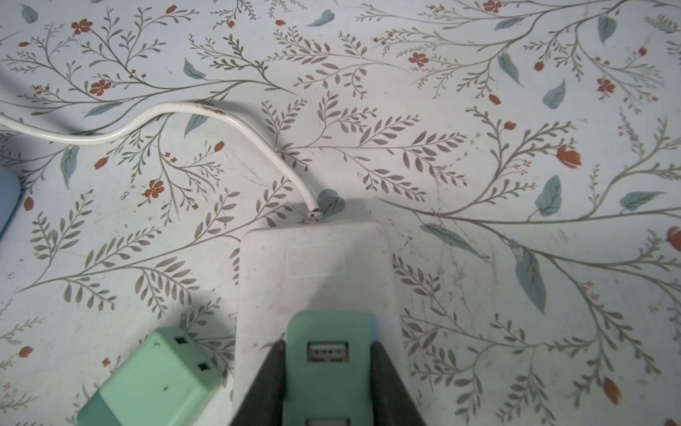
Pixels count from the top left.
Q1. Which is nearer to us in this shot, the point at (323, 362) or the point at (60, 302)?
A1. The point at (323, 362)

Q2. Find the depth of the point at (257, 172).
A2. About 18 cm

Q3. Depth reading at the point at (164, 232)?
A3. About 17 cm

